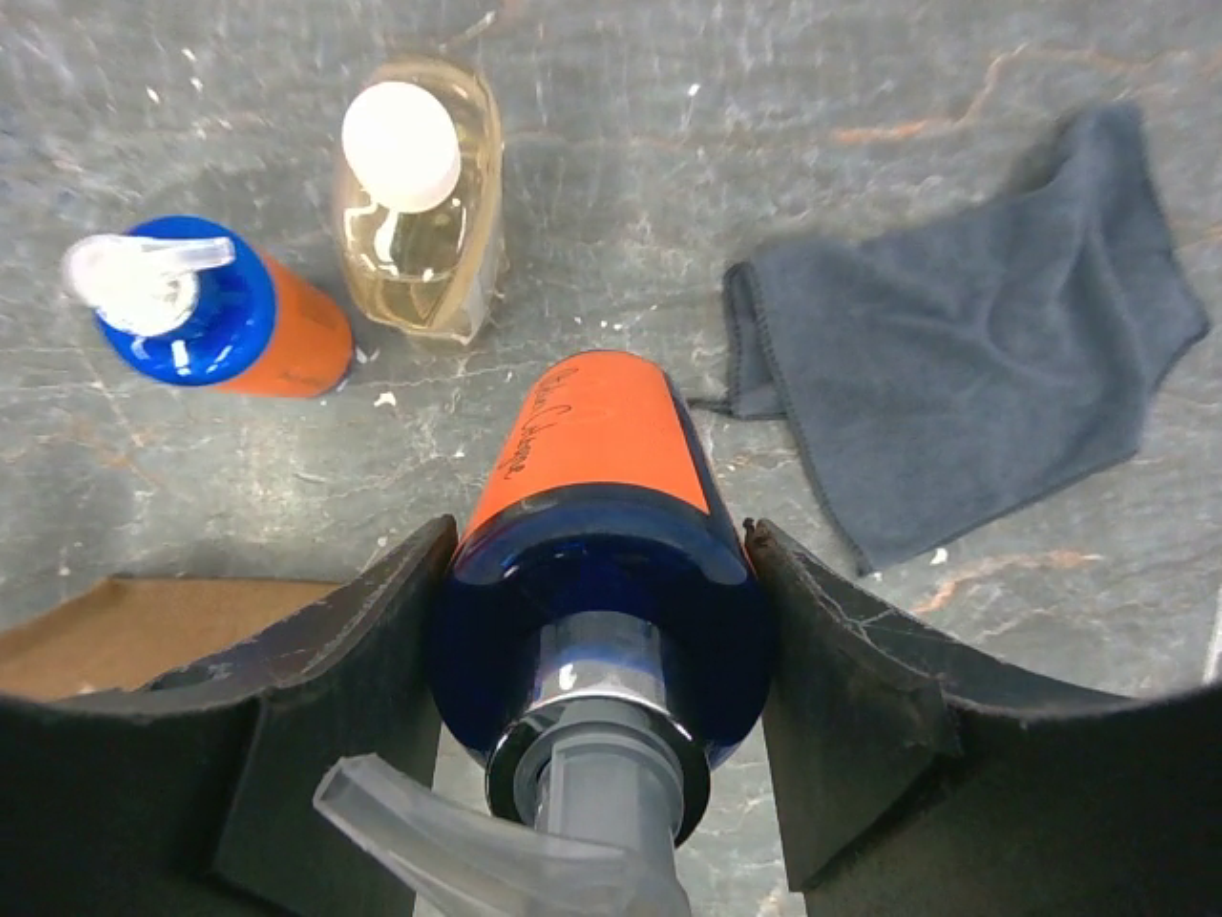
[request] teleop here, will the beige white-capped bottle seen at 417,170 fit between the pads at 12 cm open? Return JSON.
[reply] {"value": true}
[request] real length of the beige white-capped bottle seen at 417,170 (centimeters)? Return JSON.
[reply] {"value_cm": 8.7}
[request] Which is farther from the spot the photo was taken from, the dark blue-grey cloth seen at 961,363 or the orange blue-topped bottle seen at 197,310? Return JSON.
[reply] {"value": "dark blue-grey cloth"}
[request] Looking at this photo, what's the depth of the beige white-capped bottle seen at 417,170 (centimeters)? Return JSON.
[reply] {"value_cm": 20.4}
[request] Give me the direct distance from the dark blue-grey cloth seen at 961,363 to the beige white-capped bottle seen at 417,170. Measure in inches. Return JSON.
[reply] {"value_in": 12.4}
